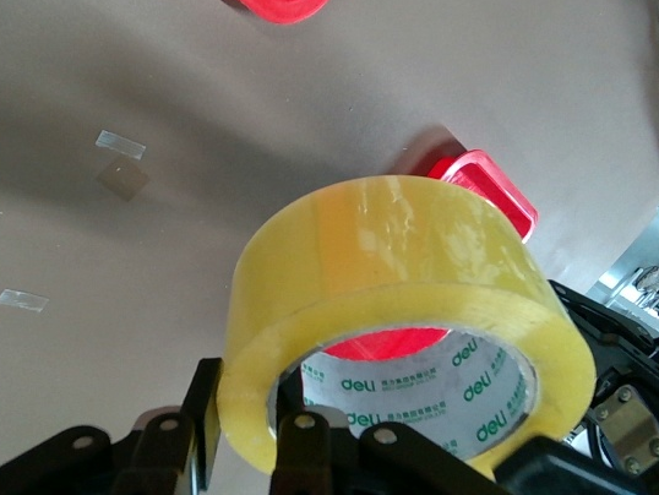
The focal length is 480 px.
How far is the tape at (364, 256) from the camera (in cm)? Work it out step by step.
Real size: about 9.4 cm
Opposite edges: (228, 321), (575, 329)
Size in pixels = sqrt((575 - 228)^2 + (329 - 321)^2) = 347 px
Depth = focal length * real size / size in pixels = 480 * 9.4 / 347 = 13.0 cm
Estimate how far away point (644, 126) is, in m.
0.717
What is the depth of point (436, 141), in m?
0.471
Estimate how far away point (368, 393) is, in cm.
18.9
